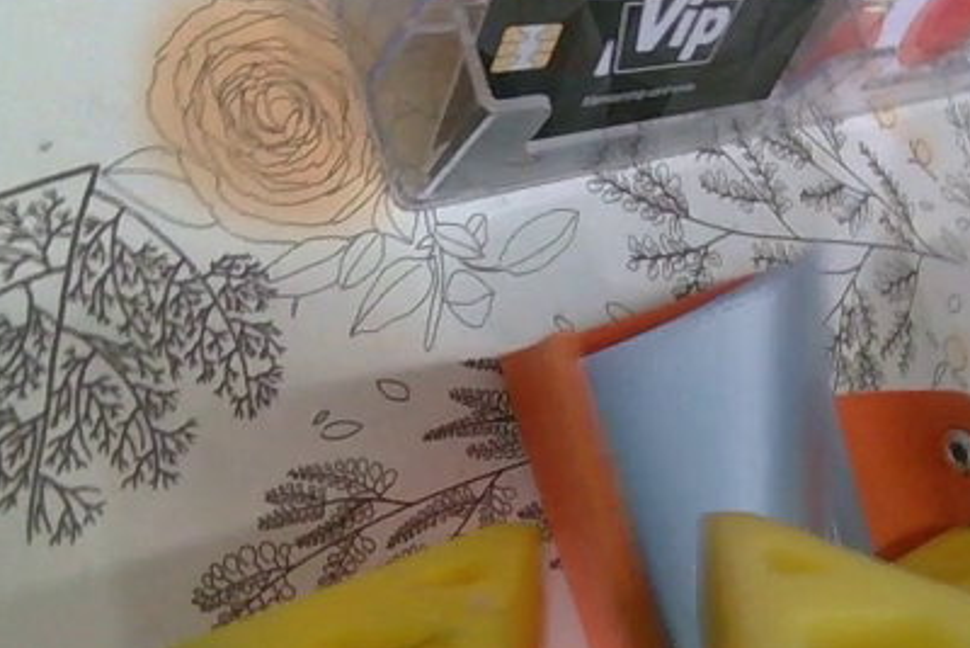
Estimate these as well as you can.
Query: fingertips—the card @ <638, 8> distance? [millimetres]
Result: 92
